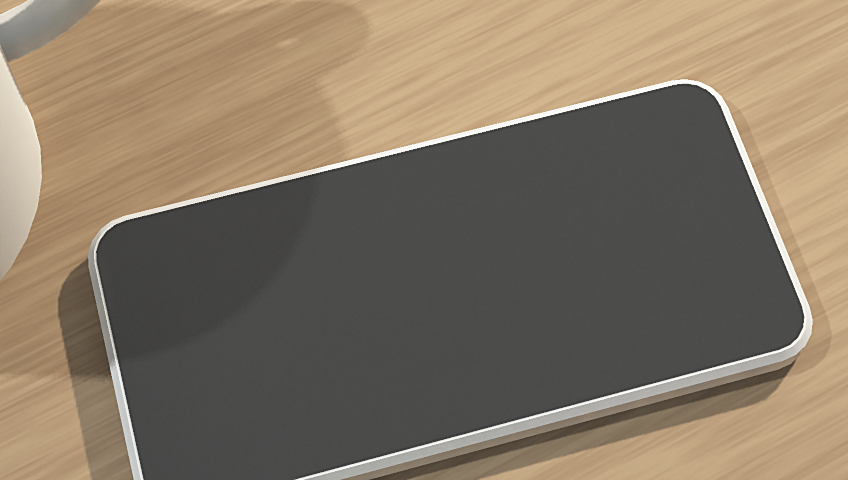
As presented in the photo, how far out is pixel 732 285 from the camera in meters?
0.348

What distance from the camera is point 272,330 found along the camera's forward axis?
344 millimetres

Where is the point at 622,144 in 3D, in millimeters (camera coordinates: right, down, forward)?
(43, -21, 362)

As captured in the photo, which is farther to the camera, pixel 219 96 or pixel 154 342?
pixel 219 96

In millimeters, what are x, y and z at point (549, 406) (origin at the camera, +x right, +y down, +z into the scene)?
(25, 33, 337)

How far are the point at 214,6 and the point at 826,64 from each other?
14.0 cm

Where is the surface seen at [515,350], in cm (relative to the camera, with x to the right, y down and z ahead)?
(1.9, 2.3, 34.2)

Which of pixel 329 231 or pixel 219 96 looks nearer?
pixel 329 231

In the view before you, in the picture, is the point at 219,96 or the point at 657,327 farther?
the point at 219,96

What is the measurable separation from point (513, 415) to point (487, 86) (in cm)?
8.1

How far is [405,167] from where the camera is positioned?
360 mm

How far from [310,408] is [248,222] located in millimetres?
44

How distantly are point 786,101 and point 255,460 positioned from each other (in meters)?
0.144

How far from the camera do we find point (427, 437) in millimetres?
334

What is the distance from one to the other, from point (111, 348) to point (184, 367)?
0.016 metres

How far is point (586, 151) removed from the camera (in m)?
0.362

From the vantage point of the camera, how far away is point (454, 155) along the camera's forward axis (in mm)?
361

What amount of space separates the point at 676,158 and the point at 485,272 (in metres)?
0.049

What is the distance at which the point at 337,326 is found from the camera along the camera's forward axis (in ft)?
1.130

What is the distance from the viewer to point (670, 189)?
1.173ft

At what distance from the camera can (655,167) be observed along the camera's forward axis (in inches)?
14.17
